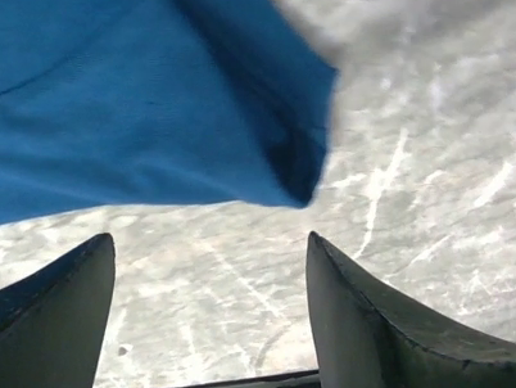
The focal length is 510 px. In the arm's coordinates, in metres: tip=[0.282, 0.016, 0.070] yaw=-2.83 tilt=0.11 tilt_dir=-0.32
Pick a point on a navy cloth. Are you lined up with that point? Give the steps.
Navy cloth: pixel (31, 48)
Spot straight below the gripper: (225, 133)
Gap right in the picture ≈ -0.065 m
Gap up in the picture ≈ 0.031 m
Picture right, in the arm's axes = (cos(yaw), sin(yaw)) = (cos(-2.83), sin(-2.83)) = (-0.952, -0.307)
Picture up, in the arm's axes = (-sin(yaw), cos(yaw)) = (0.307, -0.952)
Move = gap right · picture right + gap up · picture up = -0.065 · (-0.952, -0.307) + 0.031 · (0.307, -0.952) = (0.071, -0.010) m
Goal = tip + move = (0.282, 0.016) + (0.071, -0.010) = (0.353, 0.006) m
Length of the move = √(0.071² + (-0.010)²) = 0.072 m
Lined up (within 0.02 m)? 0.072 ≥ 0.02, so no
